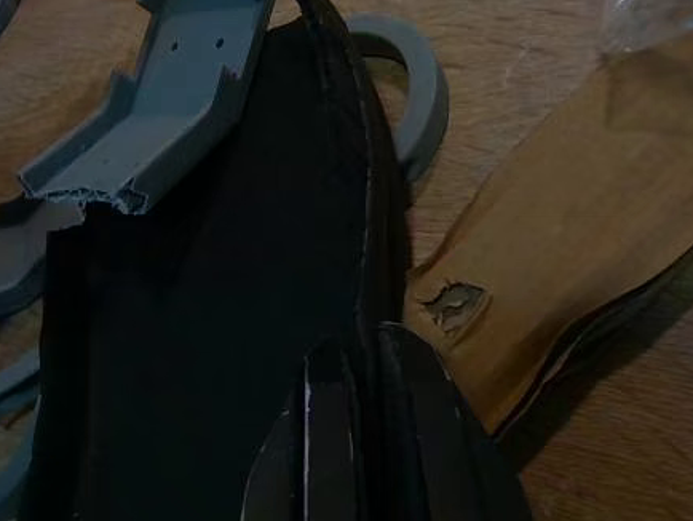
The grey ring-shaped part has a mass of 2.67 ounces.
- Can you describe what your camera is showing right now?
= A dim view of a wooden surface holding a long black object, broken grey channel-shaped pieces, a grey ring-shaped part and a torn brown strip, with dark gripper fingers at the bottom edge.
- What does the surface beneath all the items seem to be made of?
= It seems to be made of wood, judging by its brown grain.
- Which would the camera see as farther away: the spot at pixel <305, 446> or the spot at pixel <264, 64>?
= spot at pixel <264, 64>
- Of the spot at pixel <356, 333> and the spot at pixel <328, 430>, which has the smaller depth?
= spot at pixel <328, 430>
- Is the spot at pixel <454, 96> at a shallower depth than the brown cardboard strip at <601, 251>?
= No.
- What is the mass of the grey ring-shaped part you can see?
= Its mass is 2.67 ounces.
- What is the true 3D distance from the spot at pixel <467, 504> to the brown cardboard strip at <601, 251>, in centimeters? Just the number.
= 5.6
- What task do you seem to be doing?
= It looks like I'm reaching into a clutter of scrap parts to pick something up, perhaps the black object, though one photo doesn't make that certain.
